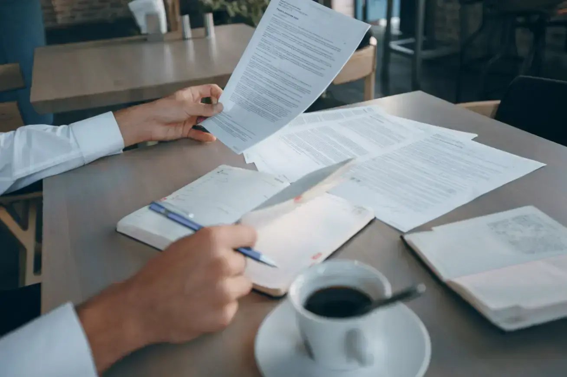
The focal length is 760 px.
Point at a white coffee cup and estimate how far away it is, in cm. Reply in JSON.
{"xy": [340, 331], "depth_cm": 58.0}
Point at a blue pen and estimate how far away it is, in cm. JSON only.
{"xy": [196, 226], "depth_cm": 77.3}
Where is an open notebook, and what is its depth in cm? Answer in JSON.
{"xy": [266, 210], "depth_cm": 72.8}
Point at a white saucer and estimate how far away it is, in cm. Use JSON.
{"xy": [298, 363], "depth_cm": 61.2}
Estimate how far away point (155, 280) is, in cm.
66.0
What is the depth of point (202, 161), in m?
0.961
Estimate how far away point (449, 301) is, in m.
0.671
